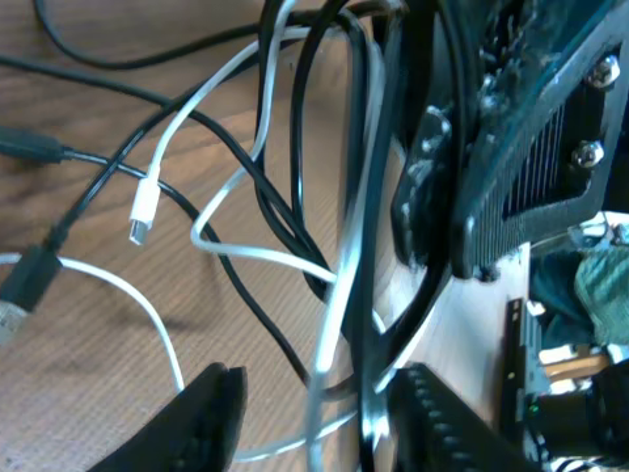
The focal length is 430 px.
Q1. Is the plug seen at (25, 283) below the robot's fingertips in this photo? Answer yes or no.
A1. No

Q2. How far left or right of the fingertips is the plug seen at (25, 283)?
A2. Left by 0.108 m

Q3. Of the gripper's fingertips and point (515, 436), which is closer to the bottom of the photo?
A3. Point (515, 436)

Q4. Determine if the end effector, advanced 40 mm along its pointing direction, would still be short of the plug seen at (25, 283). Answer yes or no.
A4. Yes

